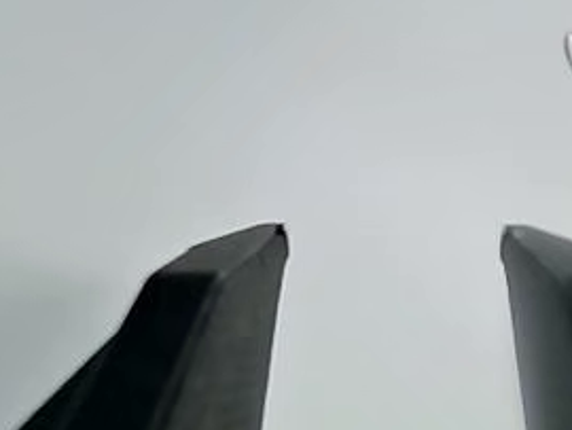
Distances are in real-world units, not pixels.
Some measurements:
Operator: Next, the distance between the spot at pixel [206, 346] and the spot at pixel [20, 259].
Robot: Roughly 81 mm.
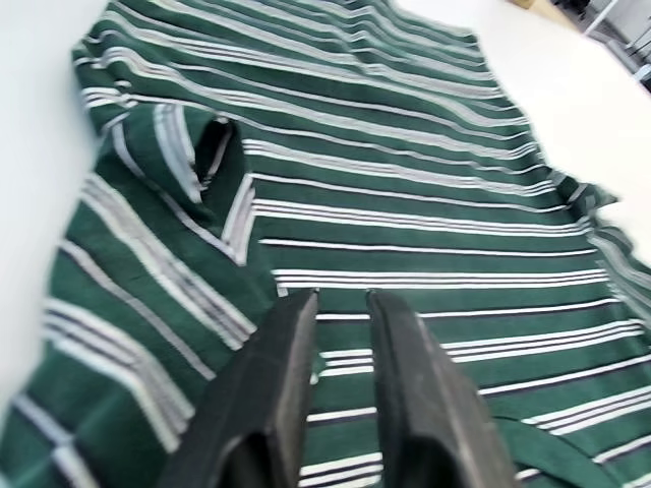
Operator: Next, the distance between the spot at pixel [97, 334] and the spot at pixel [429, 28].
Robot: Roughly 392 mm.
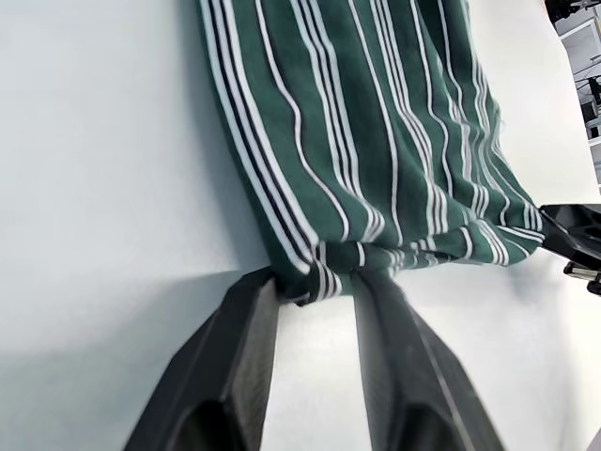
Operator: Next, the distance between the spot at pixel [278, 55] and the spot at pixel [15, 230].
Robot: Roughly 100 mm.
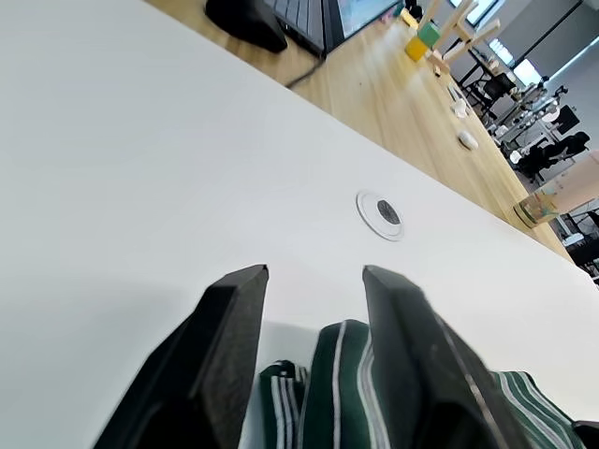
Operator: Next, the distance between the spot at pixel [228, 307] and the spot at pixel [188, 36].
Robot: Roughly 289 mm.
